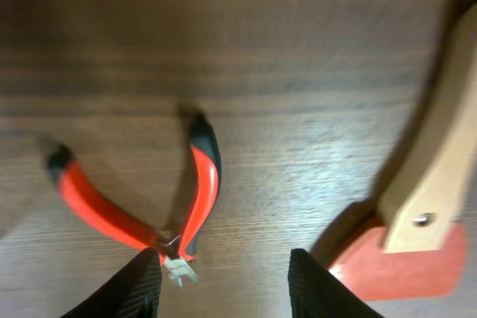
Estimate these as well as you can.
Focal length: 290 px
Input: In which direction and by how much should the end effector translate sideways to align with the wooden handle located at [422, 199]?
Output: Should be 10.0cm to the right.
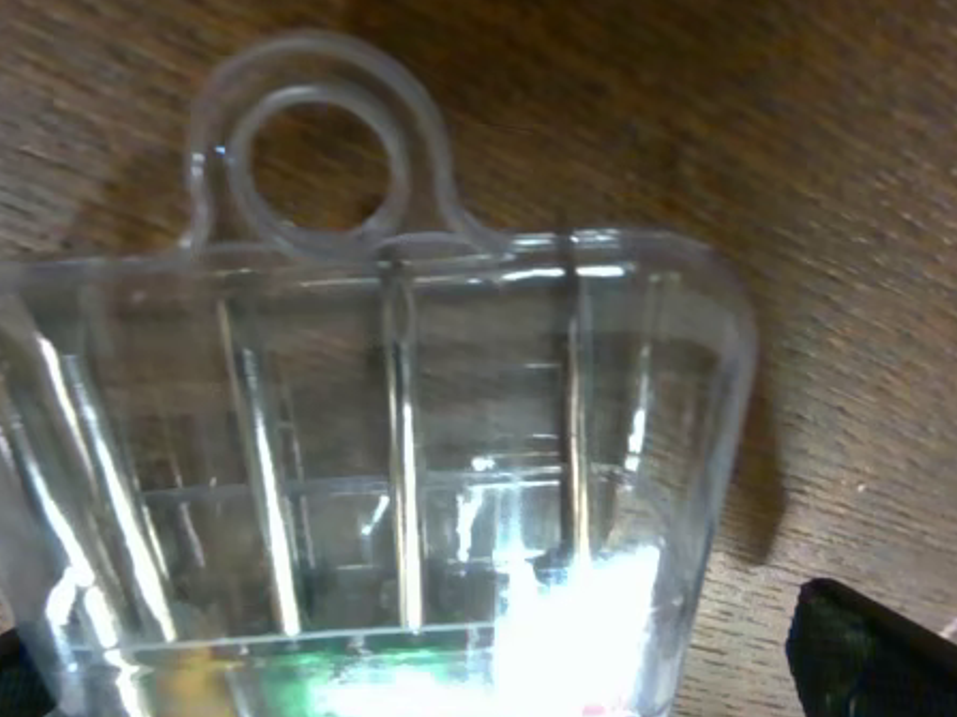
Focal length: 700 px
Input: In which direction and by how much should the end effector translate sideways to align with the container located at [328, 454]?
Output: Should be 1.5cm to the left.
